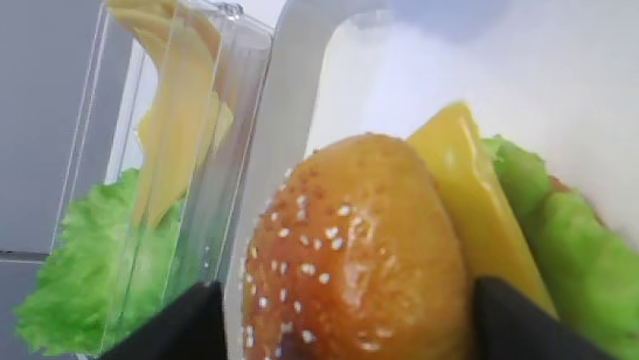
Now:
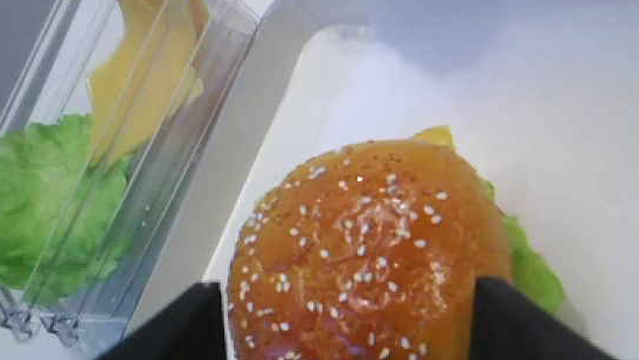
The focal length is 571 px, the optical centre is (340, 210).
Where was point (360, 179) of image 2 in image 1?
moved
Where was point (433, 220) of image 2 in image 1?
moved
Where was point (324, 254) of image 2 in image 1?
moved
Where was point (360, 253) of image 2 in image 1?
moved
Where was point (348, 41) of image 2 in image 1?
[368, 30]
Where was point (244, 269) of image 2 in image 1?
moved
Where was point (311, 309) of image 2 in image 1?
moved
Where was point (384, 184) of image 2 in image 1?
moved
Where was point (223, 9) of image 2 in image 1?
[232, 31]
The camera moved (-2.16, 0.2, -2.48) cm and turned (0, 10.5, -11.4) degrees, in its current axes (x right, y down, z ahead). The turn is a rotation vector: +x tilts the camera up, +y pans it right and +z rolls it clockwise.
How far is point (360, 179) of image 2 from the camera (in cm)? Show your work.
Match in image 1: it moved, so can't triangulate
Estimated depth ≈ 15.1 cm
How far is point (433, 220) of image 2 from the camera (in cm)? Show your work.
Match in image 1: it moved, so can't triangulate
Estimated depth ≈ 14.0 cm
